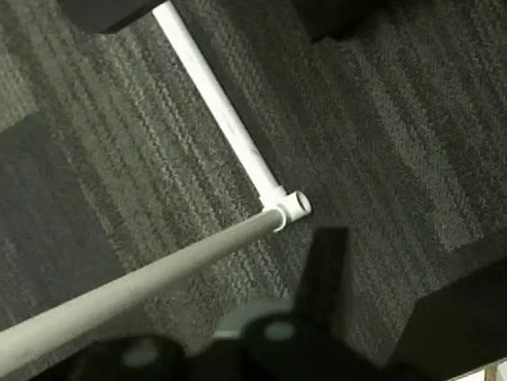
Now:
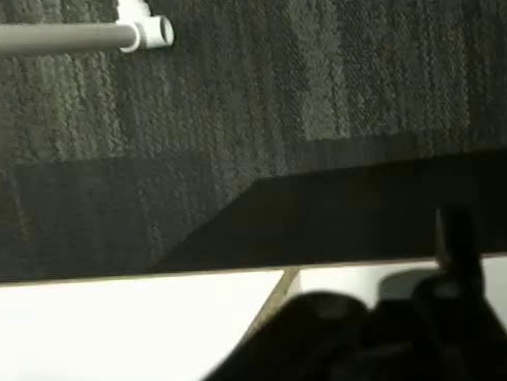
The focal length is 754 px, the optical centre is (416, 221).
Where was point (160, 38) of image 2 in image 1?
[301, 210]
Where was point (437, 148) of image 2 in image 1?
out of view
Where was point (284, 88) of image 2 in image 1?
[413, 214]
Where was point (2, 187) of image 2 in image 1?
hidden
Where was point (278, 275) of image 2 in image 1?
[481, 375]
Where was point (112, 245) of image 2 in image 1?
out of view
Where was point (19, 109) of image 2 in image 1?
[205, 308]
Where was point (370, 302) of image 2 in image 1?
out of view
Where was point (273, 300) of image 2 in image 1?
out of view
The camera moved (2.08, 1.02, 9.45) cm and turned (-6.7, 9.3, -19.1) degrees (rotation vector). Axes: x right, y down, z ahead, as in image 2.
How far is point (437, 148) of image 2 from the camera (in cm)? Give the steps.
Same point in image 1: out of view, so can't triangulate
Estimated depth ≈ 107.9 cm
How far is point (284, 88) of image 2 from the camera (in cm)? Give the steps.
Same point in image 1: (413, 214)
Lens distortion: small
Corrected for the turn = (413, 214) rotated by (6.7, -9.3, 19.1) degrees = (308, 105)
Parallax in x = 308 - 284 = 24 px
Pixels from centre = 308 - 416 = -108 px
Depth = (focal length × move right - pixels from centre × move ahead) / parallax = (754 × 2.08 - (-108) × 9.45) / 24 = (1568.32 - (-1020.6)) / 24 = 2588.92 / 24 = 107.9 cm
